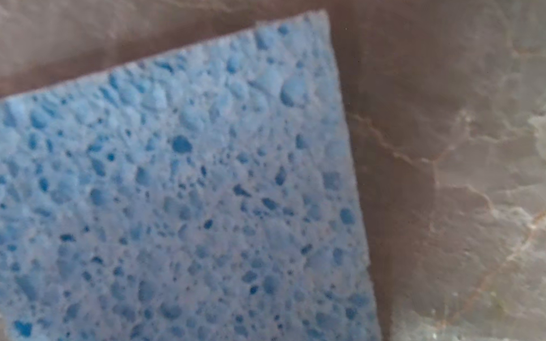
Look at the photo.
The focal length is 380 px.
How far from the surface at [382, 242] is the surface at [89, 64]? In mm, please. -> 77mm
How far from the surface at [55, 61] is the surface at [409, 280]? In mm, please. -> 96mm
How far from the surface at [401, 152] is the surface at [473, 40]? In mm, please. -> 26mm
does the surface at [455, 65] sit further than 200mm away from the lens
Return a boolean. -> false
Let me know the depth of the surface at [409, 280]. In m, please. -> Approximately 0.103m.
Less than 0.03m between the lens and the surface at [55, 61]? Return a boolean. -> false
